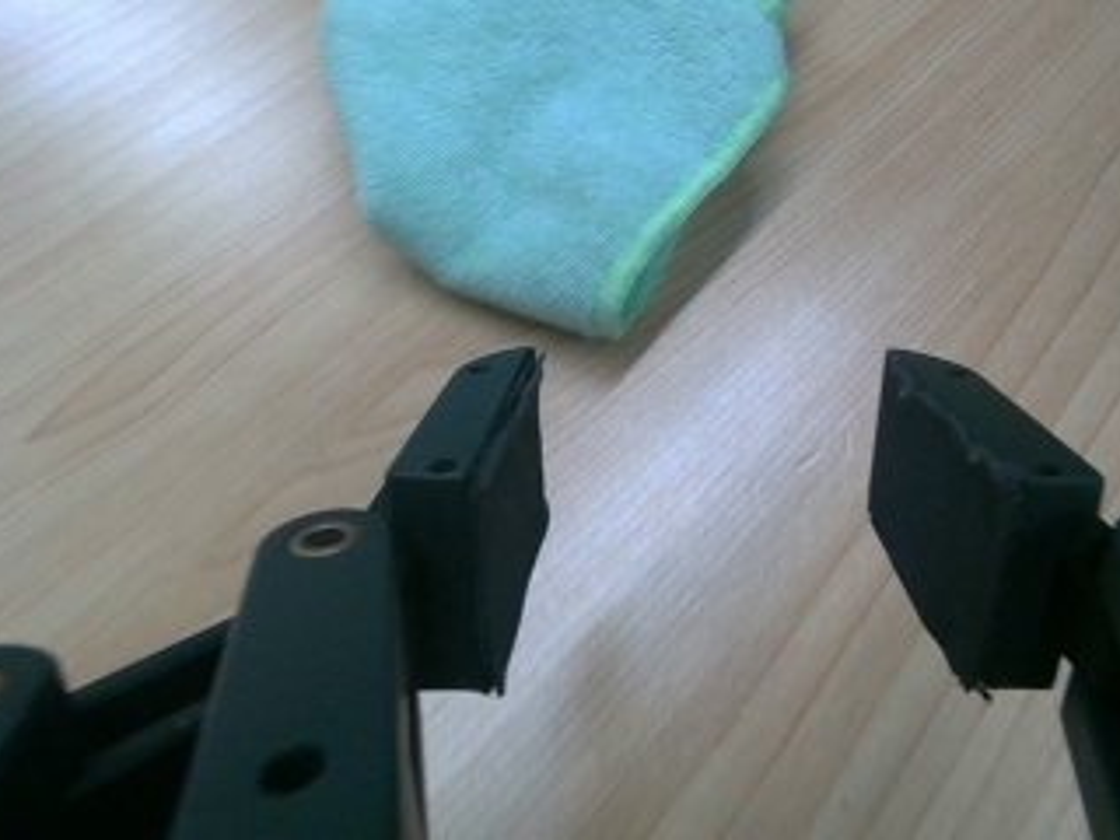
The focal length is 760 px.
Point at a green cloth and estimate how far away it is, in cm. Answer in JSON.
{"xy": [551, 120], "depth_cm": 18.8}
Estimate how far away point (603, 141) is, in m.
0.183
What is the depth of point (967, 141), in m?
0.220
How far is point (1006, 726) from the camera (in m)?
0.147
